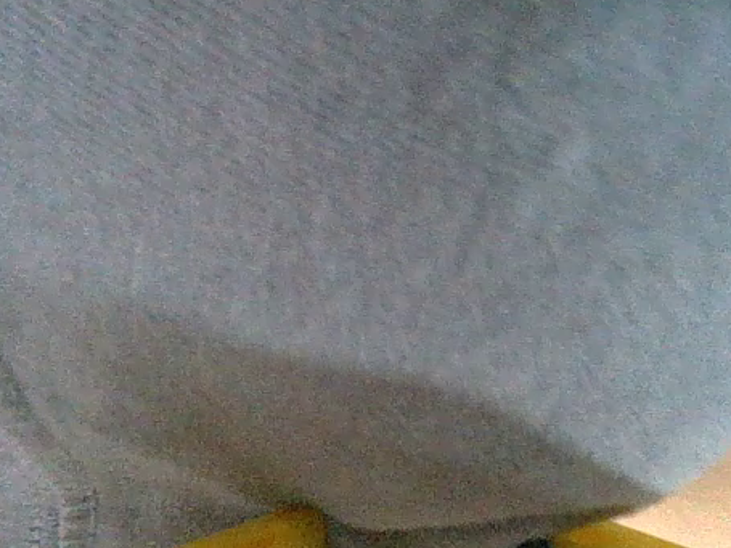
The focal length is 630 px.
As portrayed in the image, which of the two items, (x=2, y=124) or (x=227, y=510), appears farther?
(x=227, y=510)

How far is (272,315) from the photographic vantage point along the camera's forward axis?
0.066m

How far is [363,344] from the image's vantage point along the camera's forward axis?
0.212 ft

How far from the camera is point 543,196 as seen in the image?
0.058 metres

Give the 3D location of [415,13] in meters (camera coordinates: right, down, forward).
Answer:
(0.004, -0.023, 0.056)

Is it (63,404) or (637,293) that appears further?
(63,404)

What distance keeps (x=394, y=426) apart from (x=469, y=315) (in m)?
0.016

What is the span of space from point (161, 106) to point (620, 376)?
0.173 feet

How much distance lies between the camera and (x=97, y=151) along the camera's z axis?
0.065 meters

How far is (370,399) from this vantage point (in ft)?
0.221

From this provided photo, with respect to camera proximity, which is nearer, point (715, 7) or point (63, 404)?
point (715, 7)

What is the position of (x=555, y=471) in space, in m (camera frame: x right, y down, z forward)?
(0.021, 0.021, 0.066)

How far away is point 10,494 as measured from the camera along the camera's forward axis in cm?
9.1

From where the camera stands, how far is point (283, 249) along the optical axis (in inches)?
2.53

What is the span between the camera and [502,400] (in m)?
0.063

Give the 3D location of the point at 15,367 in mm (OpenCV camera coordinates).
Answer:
(-44, 12, 83)

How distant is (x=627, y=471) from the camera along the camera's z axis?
6.5cm

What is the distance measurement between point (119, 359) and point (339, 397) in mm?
26
